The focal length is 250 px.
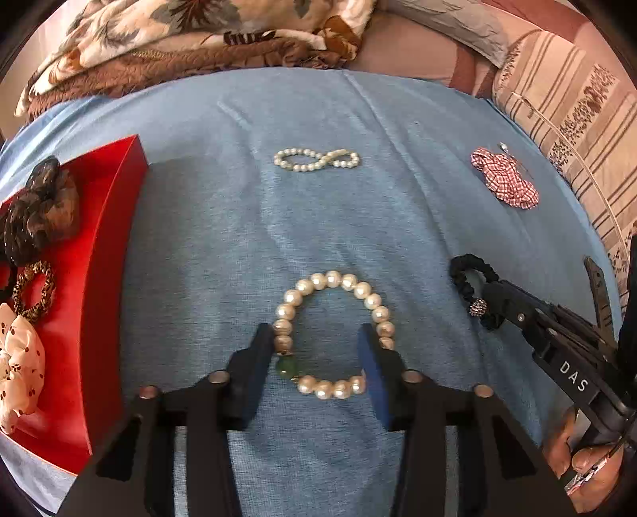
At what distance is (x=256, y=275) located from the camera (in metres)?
0.138

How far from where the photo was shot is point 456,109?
0.318m

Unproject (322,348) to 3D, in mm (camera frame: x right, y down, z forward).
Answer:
(3, 42, 124)

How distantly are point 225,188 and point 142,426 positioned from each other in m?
0.160

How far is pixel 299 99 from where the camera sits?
0.242 meters

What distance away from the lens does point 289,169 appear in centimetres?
18.2

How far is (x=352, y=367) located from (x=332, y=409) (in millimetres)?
25

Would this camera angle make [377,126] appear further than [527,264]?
Yes

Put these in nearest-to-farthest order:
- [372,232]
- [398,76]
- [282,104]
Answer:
[372,232] → [282,104] → [398,76]

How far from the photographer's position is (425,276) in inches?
6.04

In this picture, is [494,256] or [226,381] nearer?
[226,381]

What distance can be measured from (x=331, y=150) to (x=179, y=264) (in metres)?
0.156

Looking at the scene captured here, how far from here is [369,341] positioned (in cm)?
10.1

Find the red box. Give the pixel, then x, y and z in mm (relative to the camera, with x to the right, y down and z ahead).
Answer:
(108, 247), at (-123, -12, 105)

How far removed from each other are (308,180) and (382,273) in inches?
3.53

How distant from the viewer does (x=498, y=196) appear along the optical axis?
0.203 meters

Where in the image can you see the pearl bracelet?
(335, 334)

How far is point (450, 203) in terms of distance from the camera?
192mm

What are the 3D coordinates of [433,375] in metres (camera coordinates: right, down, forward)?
(0.068, 0.063, 0.121)
